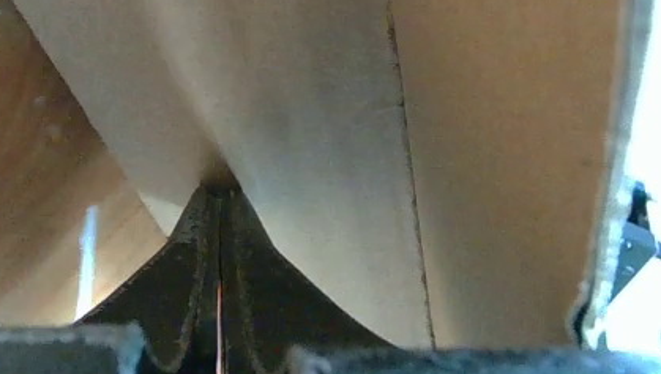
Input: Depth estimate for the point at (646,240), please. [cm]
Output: The depth is 40.5 cm.
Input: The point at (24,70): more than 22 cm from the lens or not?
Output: No
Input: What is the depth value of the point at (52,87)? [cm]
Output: It's about 12.6 cm away.
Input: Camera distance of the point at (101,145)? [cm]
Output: 14.5 cm or so.
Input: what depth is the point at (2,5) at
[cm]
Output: Somewhere near 11.0 cm.
